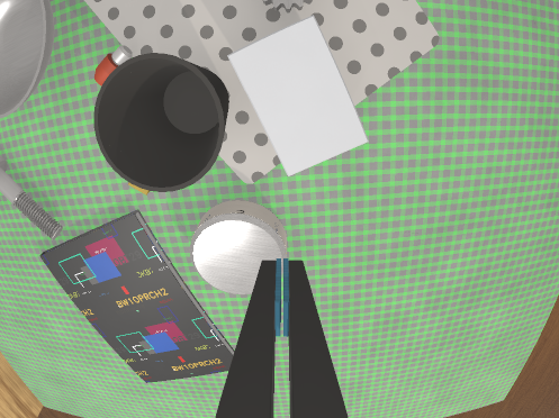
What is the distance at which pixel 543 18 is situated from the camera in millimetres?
213

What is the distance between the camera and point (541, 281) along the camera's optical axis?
34.5 centimetres

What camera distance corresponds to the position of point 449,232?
12.29 inches

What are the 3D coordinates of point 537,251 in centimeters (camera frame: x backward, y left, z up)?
(-32.4, -30.7, -5.6)

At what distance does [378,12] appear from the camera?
22.5 cm

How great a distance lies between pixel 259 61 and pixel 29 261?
383 millimetres

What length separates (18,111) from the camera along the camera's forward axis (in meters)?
0.265

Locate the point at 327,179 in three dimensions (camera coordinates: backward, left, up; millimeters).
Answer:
(-290, -42, 26)

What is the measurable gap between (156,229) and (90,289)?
0.125 meters

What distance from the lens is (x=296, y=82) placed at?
17.0 centimetres

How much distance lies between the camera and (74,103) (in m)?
0.263

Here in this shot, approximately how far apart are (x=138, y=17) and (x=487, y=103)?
1.016 feet

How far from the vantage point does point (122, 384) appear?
446mm

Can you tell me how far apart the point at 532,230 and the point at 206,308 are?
37.9cm
